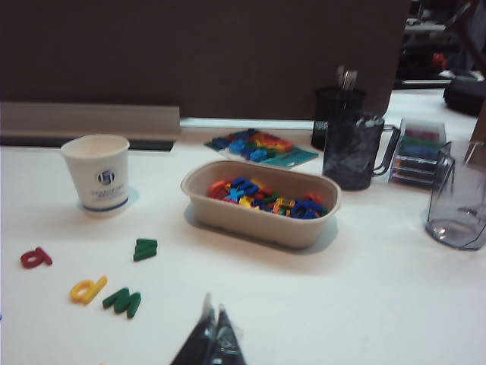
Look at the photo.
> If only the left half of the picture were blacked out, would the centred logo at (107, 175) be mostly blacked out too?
yes
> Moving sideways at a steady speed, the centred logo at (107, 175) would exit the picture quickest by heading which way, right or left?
left
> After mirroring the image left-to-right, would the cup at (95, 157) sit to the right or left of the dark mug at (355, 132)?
right
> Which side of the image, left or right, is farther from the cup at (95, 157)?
right
